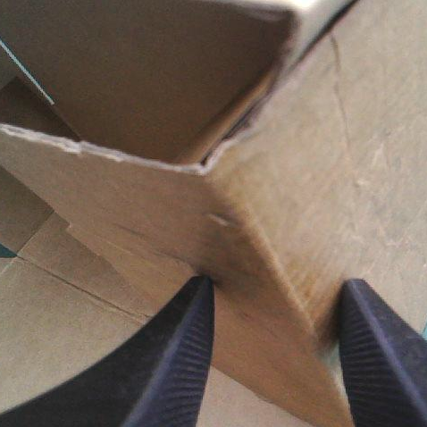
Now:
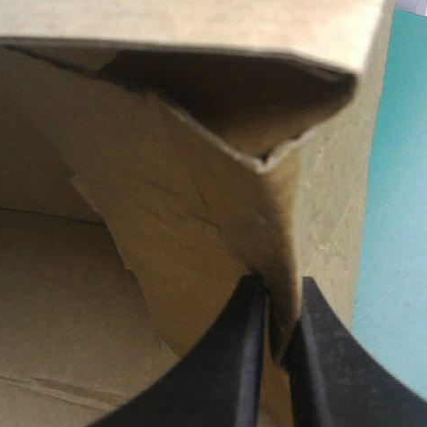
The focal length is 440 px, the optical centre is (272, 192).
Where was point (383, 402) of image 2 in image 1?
on the gripper
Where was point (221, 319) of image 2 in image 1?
on the gripper
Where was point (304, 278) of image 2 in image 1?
moved
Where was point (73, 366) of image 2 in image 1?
hidden
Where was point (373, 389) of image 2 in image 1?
on the gripper
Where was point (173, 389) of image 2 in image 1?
on the gripper
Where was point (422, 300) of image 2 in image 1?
out of view
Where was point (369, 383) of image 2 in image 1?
on the gripper
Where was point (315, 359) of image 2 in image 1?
on the gripper
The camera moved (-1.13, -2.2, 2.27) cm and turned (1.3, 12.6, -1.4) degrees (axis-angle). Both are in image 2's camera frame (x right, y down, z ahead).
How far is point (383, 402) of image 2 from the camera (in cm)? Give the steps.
Match in image 1: it moves with the camera, so can't triangulate
Depth by eye ≈ 6.6 cm
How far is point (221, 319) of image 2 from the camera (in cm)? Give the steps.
Match in image 1: it moves with the camera, so can't triangulate
Depth by eye ≈ 9.4 cm
